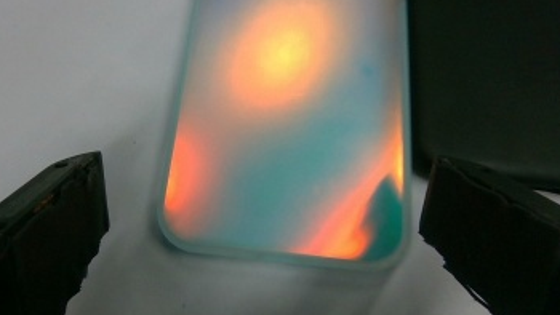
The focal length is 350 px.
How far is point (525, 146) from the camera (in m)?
0.103
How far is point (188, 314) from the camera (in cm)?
10.3
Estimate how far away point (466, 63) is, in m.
0.112
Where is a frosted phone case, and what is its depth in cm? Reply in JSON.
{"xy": [285, 191], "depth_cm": 11.2}
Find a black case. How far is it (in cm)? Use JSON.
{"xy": [490, 10], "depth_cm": 11.7}
